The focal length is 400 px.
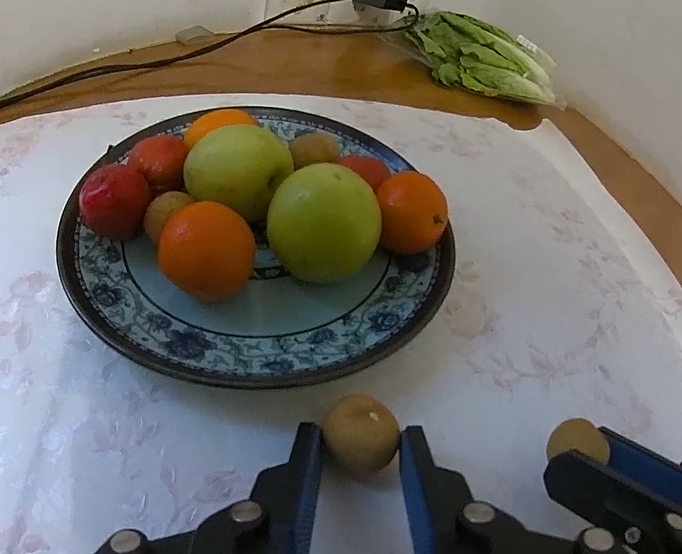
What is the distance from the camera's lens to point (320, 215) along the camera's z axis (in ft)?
0.451

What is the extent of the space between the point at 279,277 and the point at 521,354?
0.114 m

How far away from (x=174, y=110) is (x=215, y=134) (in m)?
0.141

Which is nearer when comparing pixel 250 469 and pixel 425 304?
pixel 250 469

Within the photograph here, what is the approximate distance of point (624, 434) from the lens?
5.85 inches

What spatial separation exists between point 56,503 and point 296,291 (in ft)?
0.395

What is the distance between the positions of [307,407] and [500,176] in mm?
221

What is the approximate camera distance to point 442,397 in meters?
0.145

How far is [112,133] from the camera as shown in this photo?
22.6cm

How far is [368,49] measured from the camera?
0.427 meters

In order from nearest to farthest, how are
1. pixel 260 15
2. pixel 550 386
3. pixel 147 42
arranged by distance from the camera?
pixel 550 386 → pixel 147 42 → pixel 260 15

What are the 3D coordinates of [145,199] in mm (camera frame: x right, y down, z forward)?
(-78, -33, 146)

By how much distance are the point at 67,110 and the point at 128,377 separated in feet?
0.838

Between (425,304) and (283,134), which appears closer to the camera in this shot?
(425,304)

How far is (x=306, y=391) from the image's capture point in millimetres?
135

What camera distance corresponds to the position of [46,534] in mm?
80

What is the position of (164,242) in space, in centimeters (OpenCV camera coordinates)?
(-6.0, -1.3, 12.6)

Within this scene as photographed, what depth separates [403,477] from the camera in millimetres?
105

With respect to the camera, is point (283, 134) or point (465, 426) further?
point (283, 134)

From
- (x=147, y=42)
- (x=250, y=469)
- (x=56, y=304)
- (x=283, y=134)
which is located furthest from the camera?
(x=147, y=42)

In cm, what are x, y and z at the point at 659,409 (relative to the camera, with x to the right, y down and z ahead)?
(17.9, 6.7, 16.1)

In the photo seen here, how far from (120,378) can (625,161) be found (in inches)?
24.34

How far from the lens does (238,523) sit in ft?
0.225
